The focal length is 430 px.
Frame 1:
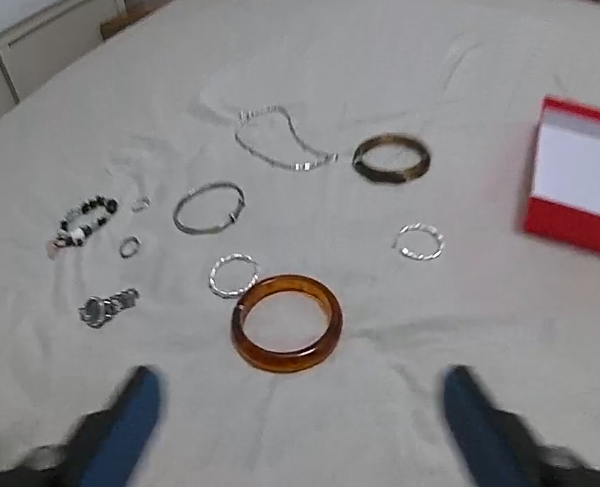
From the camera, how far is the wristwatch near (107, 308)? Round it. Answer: 31 centimetres.
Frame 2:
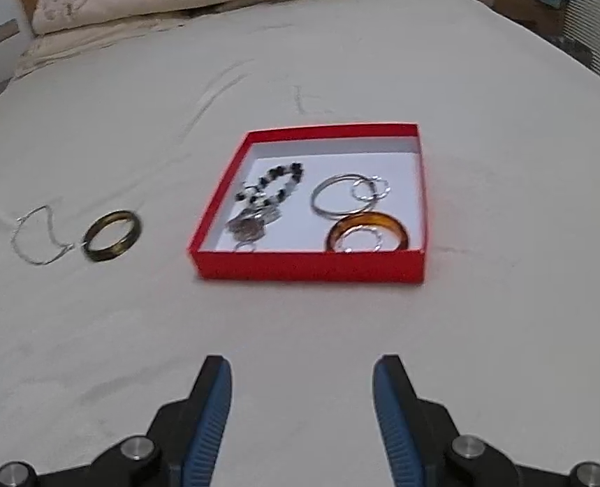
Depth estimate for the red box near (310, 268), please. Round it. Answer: 34 centimetres.
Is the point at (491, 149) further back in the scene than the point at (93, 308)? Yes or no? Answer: Yes.
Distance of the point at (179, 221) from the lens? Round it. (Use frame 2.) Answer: 45 centimetres.
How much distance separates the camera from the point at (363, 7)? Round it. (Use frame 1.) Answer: 85 centimetres.
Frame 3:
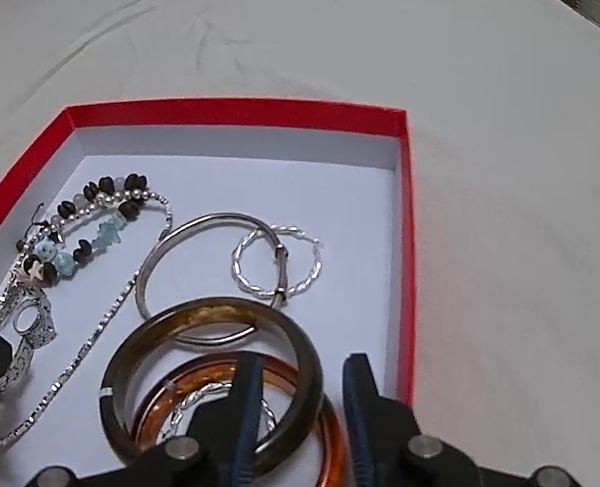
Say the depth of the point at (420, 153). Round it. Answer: 24 centimetres.
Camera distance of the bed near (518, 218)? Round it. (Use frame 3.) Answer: 21 centimetres.
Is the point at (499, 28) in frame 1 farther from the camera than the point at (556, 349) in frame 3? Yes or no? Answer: Yes.
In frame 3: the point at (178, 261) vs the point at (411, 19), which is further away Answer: The point at (411, 19).
